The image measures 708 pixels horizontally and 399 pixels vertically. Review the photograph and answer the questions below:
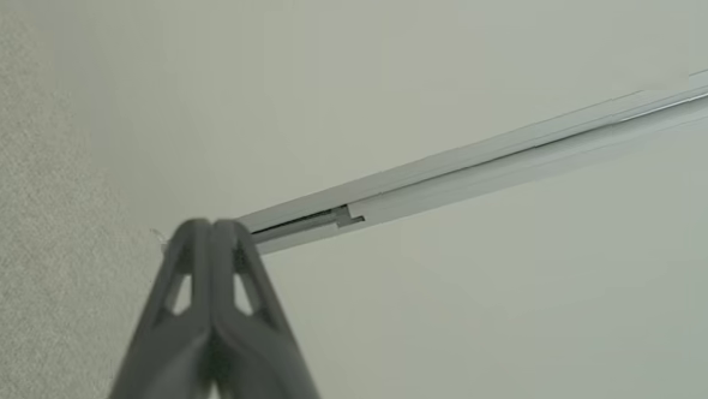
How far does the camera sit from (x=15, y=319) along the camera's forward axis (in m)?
0.230

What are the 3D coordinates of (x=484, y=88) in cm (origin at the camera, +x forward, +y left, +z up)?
(63.8, -12.7, 11.3)

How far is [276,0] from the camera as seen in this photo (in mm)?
573

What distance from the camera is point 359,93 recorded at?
62.6cm

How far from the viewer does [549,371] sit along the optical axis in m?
0.761

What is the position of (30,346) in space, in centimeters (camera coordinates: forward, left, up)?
(23.4, 14.0, -6.5)

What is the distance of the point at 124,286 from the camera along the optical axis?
339 mm

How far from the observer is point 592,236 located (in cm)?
70.9

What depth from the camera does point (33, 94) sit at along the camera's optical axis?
306 millimetres

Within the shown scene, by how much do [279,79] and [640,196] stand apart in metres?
0.402

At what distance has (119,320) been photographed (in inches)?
12.51

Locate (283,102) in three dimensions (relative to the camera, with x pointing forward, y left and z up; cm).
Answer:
(62.3, 7.6, 10.3)

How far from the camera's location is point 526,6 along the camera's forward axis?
60.2 cm
